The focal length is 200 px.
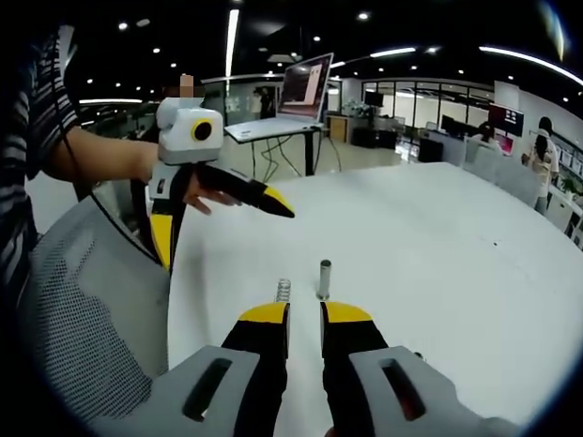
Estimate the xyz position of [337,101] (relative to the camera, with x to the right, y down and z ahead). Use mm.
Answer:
(1348, -3486, 5094)

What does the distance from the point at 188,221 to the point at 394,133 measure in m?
5.20

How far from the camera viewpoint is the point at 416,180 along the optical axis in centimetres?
56.8

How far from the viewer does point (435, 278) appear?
0.746ft

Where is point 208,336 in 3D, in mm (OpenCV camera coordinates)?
(-94, 132, 182)

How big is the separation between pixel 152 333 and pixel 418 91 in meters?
6.28

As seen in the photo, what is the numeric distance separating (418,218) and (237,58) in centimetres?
565.5

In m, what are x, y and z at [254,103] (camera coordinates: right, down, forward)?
(-0.994, -3.051, 4.609)

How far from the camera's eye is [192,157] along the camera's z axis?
203 millimetres

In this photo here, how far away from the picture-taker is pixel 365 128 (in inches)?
167.98

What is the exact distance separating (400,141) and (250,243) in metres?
5.45

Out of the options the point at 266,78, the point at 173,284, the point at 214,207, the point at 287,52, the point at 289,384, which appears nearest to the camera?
the point at 289,384

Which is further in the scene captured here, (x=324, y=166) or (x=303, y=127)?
(x=324, y=166)

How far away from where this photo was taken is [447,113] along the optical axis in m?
3.41

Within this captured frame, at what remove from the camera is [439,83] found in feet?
10.53

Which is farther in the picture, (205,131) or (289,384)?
(205,131)

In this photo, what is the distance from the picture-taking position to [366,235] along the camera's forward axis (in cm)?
33.1

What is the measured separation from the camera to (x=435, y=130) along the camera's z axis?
3.33 meters

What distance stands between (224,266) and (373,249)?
0.23m

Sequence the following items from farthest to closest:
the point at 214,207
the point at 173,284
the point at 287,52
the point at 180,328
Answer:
the point at 287,52 > the point at 214,207 > the point at 173,284 > the point at 180,328

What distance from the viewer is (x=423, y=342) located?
0.493 feet

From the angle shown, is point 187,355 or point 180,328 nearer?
point 187,355

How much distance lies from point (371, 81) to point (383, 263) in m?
6.42
